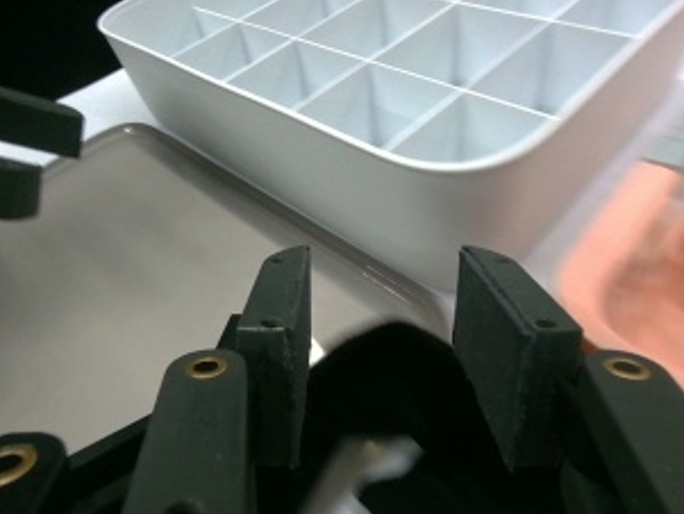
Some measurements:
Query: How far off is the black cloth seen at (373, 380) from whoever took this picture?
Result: ~201 mm
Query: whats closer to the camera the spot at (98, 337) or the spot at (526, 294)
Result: The spot at (526, 294)
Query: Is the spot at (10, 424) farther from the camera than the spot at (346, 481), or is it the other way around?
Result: The spot at (10, 424)
